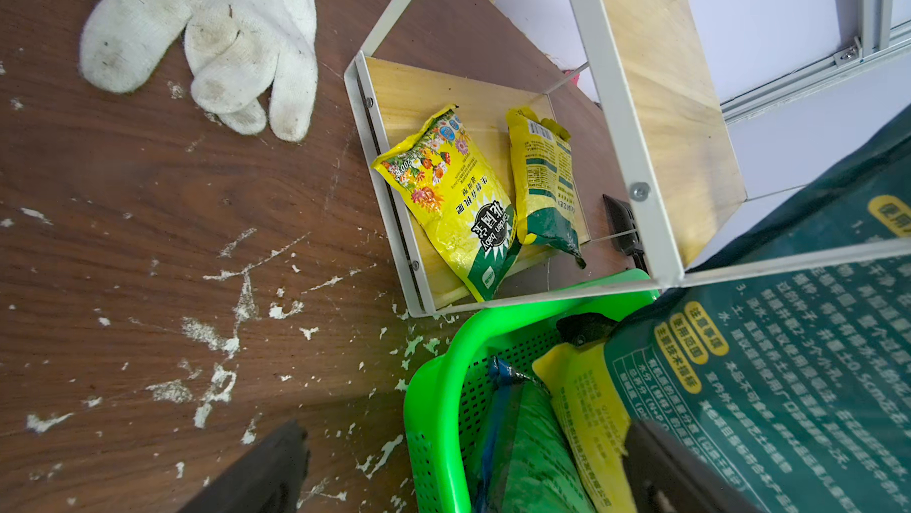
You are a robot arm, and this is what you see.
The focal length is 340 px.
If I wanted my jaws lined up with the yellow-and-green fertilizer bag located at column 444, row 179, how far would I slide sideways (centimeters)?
left 1.2
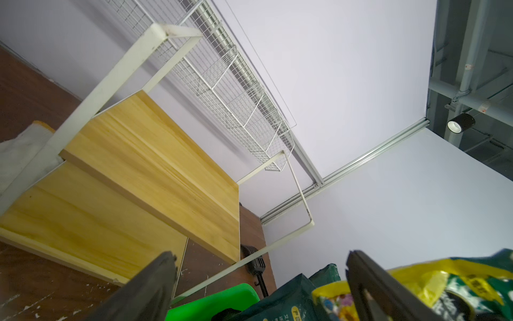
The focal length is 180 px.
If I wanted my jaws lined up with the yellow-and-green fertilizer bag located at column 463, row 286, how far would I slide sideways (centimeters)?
right 15.5
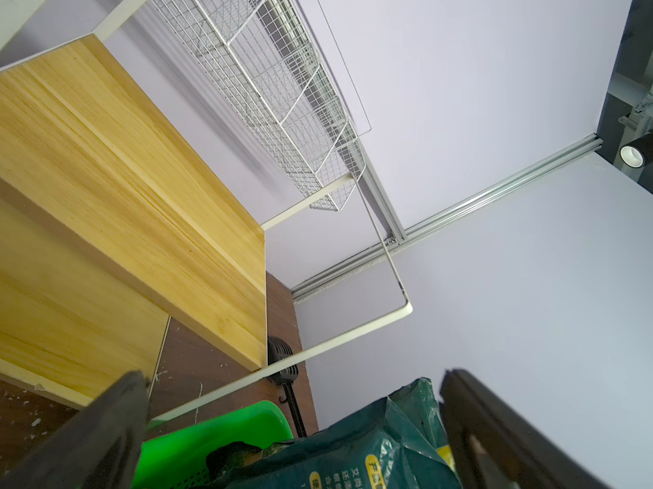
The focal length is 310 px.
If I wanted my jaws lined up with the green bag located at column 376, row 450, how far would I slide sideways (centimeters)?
right 6.1
